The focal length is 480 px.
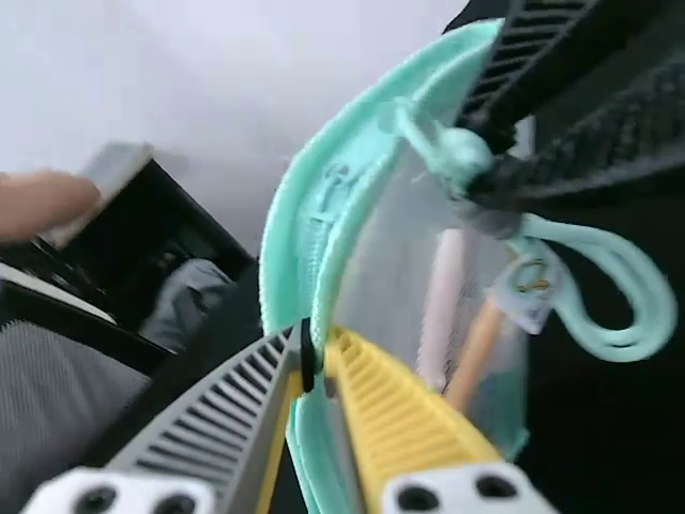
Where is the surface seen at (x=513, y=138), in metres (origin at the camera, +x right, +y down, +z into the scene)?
(0.049, -0.034, 0.138)

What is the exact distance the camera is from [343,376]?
10.7 cm

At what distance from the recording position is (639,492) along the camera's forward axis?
0.733 ft

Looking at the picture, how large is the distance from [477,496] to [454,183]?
0.281 ft

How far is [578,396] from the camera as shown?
0.264 m

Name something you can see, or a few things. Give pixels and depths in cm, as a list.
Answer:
- pale pink stick (439, 301): 16.0 cm

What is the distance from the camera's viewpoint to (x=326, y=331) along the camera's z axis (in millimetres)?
124

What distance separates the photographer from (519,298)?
0.160 m

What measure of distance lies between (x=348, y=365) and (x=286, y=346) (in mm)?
15

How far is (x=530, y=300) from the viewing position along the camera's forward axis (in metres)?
0.160

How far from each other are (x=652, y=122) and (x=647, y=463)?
0.653 ft

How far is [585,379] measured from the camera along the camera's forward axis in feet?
0.873

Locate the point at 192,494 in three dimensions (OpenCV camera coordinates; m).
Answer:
(-0.024, 0.038, 0.077)

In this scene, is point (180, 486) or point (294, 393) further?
point (294, 393)

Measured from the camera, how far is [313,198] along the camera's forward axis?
141 millimetres

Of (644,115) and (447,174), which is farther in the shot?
(447,174)

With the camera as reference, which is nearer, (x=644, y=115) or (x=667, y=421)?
(x=644, y=115)

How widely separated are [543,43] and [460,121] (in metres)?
0.028
